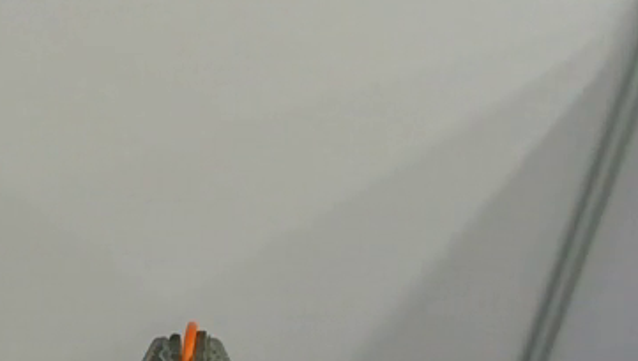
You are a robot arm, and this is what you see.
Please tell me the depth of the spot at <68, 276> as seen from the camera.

64.9 cm.

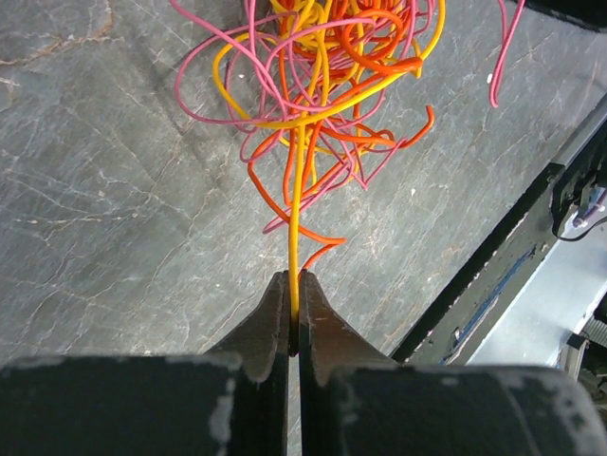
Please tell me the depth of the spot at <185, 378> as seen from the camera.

3.2 cm.

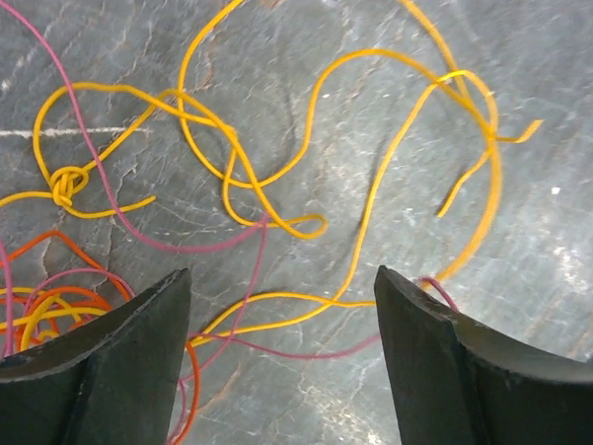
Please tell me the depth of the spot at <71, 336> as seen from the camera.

8.8 cm.

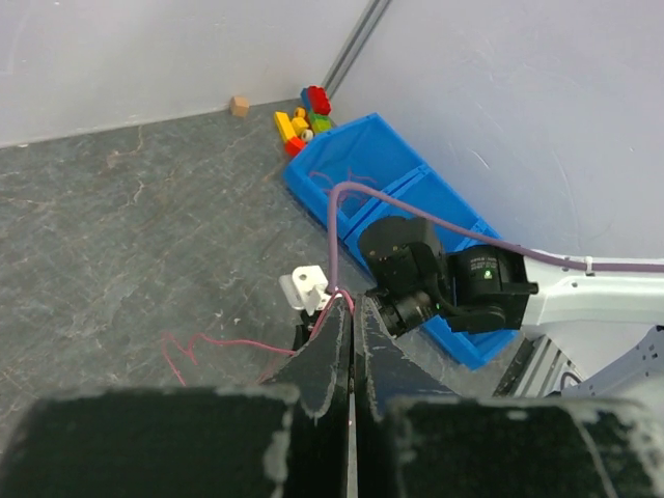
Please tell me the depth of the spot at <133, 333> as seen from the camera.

53.4 cm.

